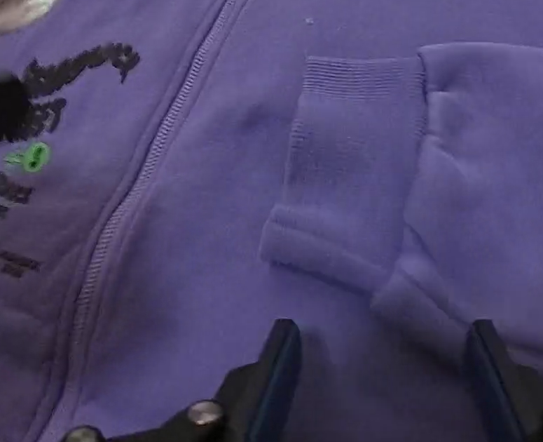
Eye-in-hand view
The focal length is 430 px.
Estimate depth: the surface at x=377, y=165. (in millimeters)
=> Around 145 millimeters
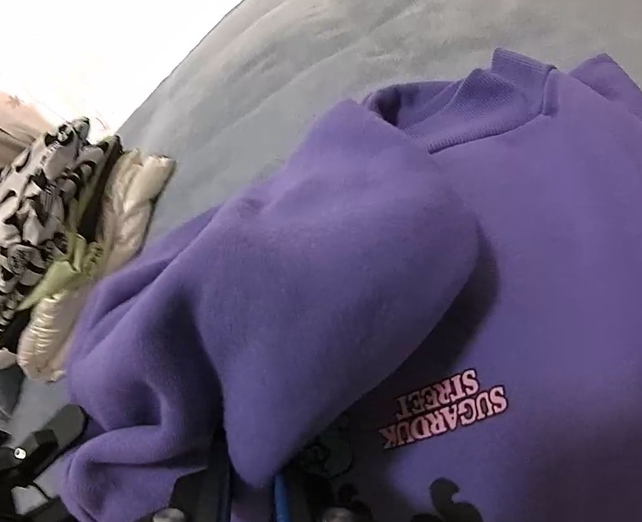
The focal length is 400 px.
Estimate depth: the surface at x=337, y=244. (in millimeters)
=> Around 119 millimeters
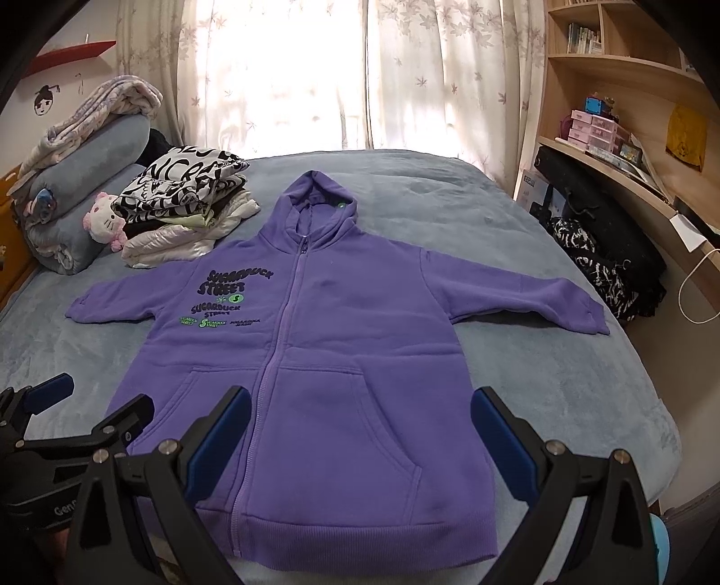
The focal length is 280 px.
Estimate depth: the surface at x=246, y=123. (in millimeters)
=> Around 1096 millimeters
